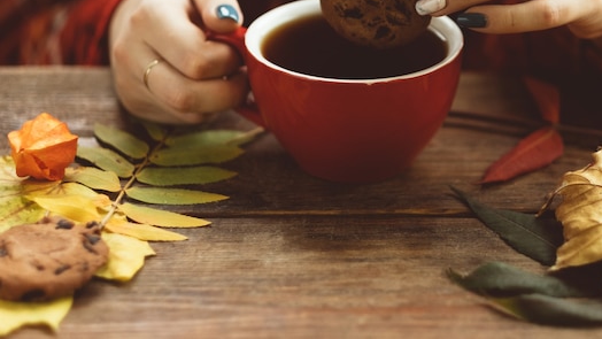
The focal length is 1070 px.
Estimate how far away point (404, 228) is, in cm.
49.7
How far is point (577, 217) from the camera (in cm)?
47.1
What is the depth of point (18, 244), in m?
0.46
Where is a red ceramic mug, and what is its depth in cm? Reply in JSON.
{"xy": [346, 103], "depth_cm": 49.5}
